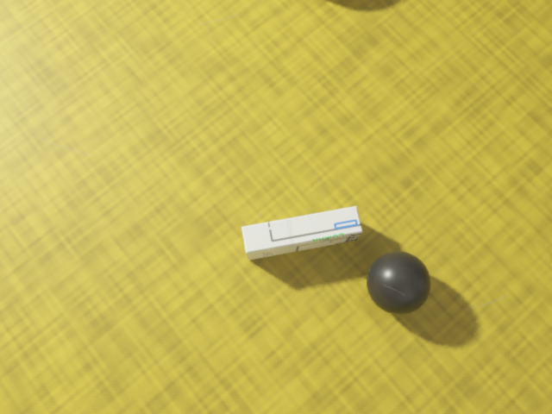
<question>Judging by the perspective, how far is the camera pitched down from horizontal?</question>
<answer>76 deg</answer>
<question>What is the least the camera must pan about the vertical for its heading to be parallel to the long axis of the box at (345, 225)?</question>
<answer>80 deg</answer>
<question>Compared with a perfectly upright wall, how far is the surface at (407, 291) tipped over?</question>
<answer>69 deg</answer>
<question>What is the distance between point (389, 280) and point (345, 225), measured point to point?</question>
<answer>4.4 cm</answer>
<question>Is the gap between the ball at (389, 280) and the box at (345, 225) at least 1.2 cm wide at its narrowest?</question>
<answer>yes</answer>
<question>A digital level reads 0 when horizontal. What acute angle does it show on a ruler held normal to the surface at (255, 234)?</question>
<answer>90 deg</answer>
